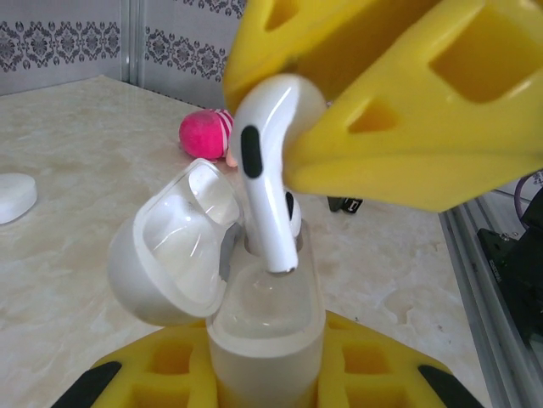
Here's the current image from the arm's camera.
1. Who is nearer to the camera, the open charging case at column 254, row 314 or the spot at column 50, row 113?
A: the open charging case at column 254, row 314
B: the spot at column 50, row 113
A
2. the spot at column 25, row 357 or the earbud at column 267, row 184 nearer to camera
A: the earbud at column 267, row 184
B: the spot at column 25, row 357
A
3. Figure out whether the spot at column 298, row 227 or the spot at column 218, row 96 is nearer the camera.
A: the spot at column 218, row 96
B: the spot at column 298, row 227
B
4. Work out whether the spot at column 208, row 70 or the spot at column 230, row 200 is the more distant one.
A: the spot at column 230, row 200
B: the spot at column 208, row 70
B
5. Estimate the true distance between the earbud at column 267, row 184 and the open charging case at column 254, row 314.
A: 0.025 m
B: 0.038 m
A
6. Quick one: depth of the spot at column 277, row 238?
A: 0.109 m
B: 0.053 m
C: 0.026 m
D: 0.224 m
B
